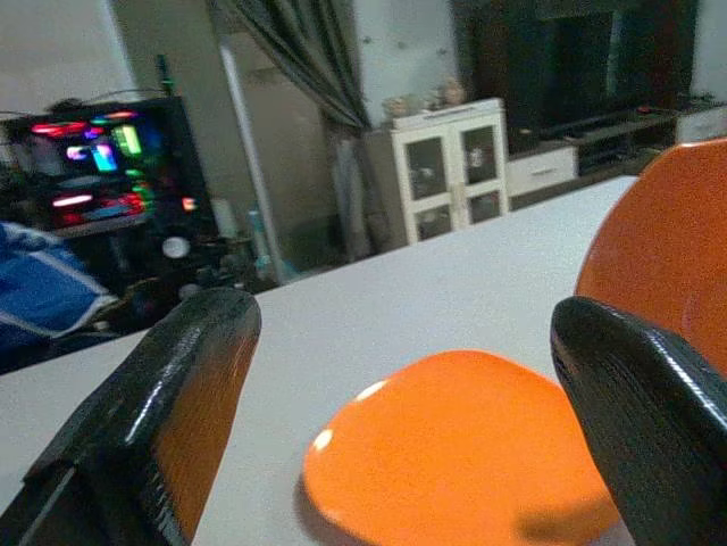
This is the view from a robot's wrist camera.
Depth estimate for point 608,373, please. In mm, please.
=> 79 mm
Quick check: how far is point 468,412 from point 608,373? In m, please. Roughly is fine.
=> 0.31 m
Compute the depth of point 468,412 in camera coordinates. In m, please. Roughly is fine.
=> 0.37 m
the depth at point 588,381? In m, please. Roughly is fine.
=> 0.09 m
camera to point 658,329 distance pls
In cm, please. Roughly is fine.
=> 8 cm
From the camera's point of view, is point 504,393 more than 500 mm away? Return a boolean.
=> false
